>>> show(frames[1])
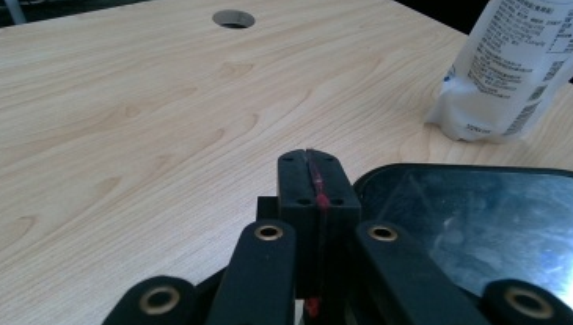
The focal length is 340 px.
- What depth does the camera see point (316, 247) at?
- Approx. 82 millimeters
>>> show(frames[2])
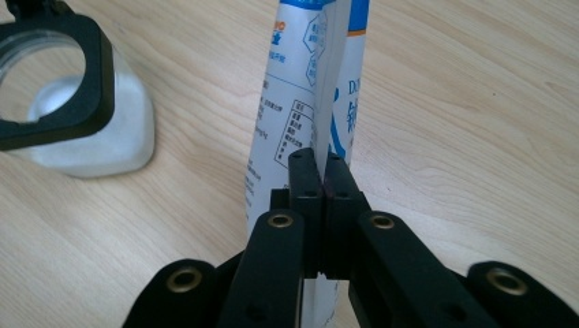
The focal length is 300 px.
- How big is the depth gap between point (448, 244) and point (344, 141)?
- Approx. 93 millimeters
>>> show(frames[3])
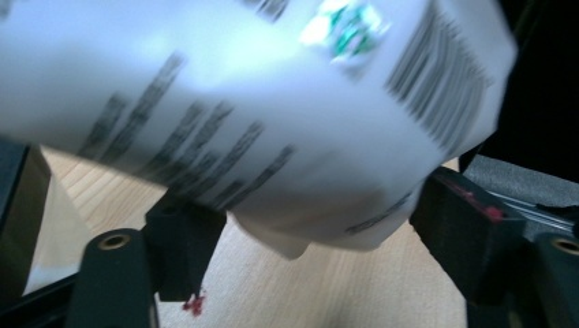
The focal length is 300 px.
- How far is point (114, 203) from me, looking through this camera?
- Approx. 175 millimeters
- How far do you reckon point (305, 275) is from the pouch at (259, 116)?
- Approx. 117 millimeters
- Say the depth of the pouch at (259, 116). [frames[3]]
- Approx. 52 millimeters
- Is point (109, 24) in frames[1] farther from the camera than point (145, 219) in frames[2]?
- Yes
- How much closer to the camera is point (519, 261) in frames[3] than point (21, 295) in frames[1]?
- 89 millimeters
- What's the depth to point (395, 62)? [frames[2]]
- Approx. 261 millimeters
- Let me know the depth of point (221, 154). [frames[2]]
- Approx. 230 millimeters
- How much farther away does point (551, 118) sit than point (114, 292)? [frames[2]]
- Approx. 50 millimeters
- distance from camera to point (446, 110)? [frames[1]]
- Approx. 285 millimeters
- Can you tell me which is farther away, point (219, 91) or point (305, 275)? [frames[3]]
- Point (305, 275)
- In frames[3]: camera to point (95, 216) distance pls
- Approx. 167 millimeters
